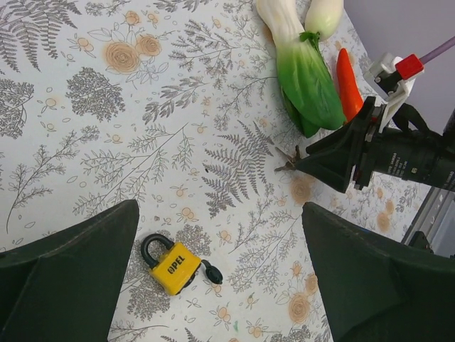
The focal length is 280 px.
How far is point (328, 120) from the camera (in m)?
0.410
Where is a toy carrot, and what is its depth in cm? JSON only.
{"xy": [351, 99], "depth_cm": 49.1}
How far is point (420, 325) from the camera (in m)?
0.063
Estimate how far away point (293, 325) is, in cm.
39.2
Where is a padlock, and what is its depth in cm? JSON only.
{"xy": [175, 267], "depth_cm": 29.5}
